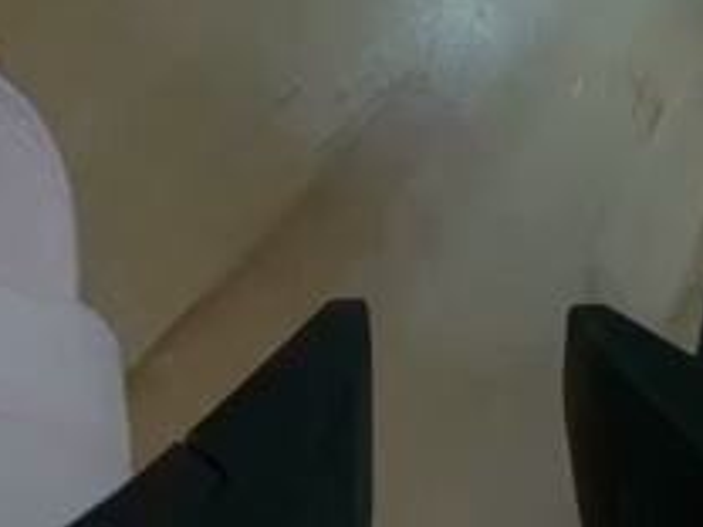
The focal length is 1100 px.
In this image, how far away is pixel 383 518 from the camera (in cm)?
26.3

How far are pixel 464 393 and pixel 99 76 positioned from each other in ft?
0.423

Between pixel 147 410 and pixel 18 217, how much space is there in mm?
57

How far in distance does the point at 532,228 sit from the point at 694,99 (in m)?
0.184

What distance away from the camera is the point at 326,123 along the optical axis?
305 millimetres

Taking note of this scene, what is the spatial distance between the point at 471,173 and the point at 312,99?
6.7 cm

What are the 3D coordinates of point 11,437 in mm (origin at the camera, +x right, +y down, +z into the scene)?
(-45, 23, 148)

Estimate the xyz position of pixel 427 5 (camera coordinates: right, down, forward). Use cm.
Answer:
(2.6, -8.8, 36.6)

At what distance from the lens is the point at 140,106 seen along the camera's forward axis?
258 mm

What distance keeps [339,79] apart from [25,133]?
137 mm

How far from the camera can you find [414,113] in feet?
1.102

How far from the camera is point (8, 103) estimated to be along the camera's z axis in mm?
193

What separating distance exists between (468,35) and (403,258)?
0.359 feet

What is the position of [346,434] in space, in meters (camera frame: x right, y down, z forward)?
(0.000, 0.012, 0.080)

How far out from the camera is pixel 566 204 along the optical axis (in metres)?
0.380

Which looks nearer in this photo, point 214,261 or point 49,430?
point 49,430

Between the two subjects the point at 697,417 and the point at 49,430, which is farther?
the point at 49,430

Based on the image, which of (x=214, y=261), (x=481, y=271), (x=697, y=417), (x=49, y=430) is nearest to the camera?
(x=697, y=417)

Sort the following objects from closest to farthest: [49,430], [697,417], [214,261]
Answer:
[697,417], [49,430], [214,261]

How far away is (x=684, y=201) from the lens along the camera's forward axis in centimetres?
44.9

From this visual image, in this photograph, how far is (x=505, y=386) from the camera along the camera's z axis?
0.315 m

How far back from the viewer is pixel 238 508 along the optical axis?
0.067 m
